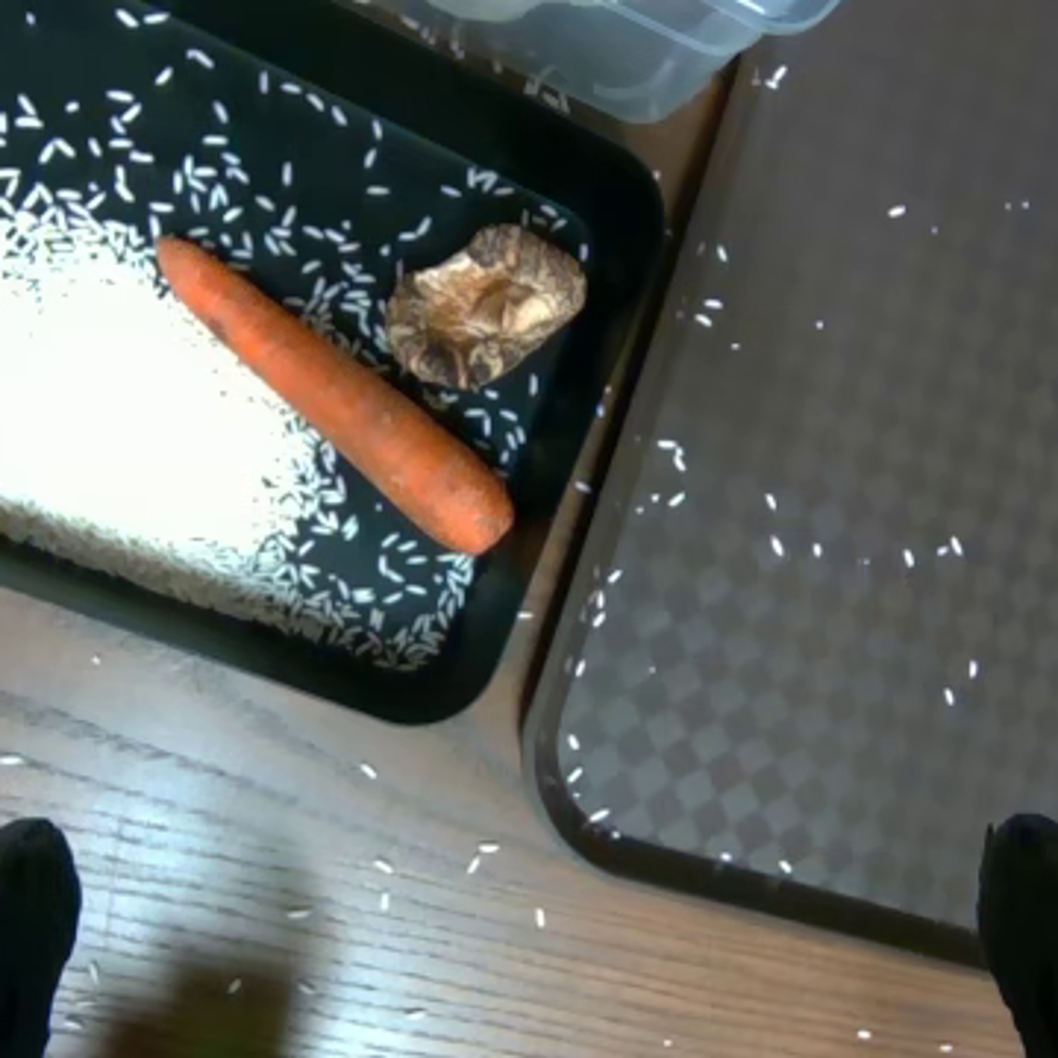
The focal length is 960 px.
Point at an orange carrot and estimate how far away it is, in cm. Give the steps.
Pixel: (427, 471)
Edge pixels: (180, 238), (498, 539)
Apparent size = sqrt((498 - 180)^2 + (539 - 238)^2) = 438 px
True size: about 13.2 cm
Depth = focal length * true size / apparent size = 960 * 13.2 / 438 = 28.9 cm
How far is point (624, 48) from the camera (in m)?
0.285
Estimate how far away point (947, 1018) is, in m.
0.364
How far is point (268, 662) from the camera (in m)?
0.299
